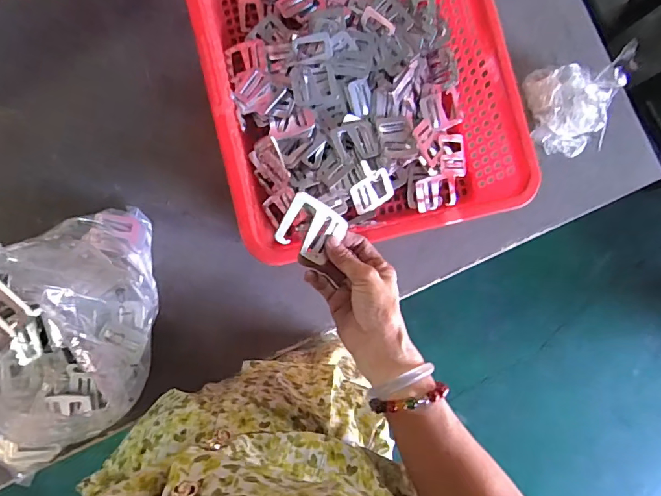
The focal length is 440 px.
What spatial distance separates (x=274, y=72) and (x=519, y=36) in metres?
0.406

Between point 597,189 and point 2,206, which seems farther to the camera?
point 597,189

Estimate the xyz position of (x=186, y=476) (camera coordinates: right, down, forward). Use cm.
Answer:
(-9.3, 14.7, 28.3)

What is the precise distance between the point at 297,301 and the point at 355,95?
0.296 metres

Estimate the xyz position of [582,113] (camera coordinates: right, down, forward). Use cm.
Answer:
(36.3, -19.3, 63.1)

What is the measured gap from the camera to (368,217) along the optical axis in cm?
63.0

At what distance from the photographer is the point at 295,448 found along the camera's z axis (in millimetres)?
364

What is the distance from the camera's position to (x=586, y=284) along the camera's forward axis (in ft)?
4.938

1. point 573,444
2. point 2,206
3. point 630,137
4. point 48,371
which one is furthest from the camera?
point 573,444

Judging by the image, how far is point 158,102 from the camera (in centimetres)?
63.1

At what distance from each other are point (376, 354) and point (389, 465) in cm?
10.6

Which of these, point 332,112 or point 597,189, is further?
point 597,189

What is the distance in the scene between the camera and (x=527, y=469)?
1741 mm

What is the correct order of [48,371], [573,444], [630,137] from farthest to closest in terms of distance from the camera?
[573,444] → [630,137] → [48,371]

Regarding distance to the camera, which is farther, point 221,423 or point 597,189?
point 597,189

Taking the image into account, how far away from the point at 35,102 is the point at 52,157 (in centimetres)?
8.4

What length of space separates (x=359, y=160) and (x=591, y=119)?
34.4cm

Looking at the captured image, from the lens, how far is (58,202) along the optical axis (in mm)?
608

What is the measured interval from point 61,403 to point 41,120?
15.22 inches

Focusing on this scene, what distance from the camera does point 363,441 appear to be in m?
0.445

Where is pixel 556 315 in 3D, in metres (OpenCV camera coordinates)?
(0.802, 0.238, 1.558)

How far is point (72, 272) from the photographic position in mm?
494

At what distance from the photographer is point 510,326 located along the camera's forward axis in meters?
1.667
